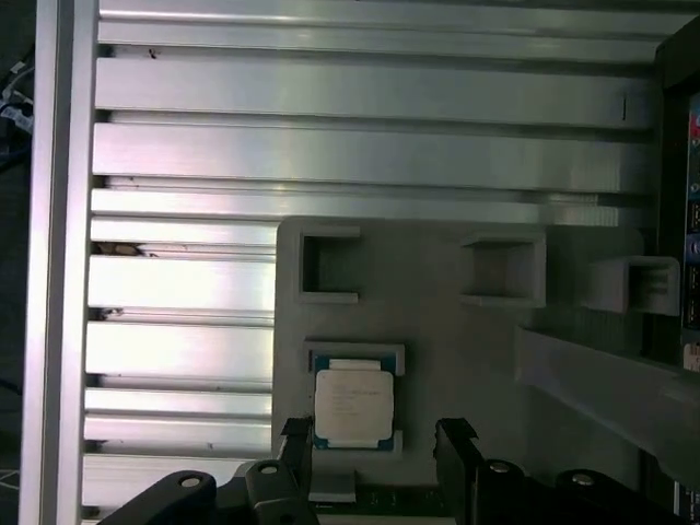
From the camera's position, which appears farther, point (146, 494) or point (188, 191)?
point (188, 191)

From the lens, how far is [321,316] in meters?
0.251

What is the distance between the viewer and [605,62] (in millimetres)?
259

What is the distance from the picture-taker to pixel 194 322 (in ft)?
0.848

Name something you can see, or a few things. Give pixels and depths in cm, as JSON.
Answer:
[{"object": "cpu", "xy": [353, 404], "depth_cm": 23.6}]

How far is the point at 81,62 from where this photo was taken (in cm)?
25.6

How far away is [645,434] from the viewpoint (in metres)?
0.136

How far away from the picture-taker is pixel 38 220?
0.837ft

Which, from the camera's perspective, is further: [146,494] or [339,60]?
[339,60]

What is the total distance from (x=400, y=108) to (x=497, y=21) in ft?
0.262

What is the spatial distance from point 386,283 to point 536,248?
0.083m

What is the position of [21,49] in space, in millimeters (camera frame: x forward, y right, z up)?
(1061, -814, 541)

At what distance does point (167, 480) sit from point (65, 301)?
0.206 metres

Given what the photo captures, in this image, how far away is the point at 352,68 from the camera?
0.848 ft

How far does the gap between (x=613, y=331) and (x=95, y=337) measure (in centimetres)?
30.7

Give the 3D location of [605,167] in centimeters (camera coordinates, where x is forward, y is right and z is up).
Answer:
(25.9, 15.4, 6.0)

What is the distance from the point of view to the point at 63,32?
0.259 metres
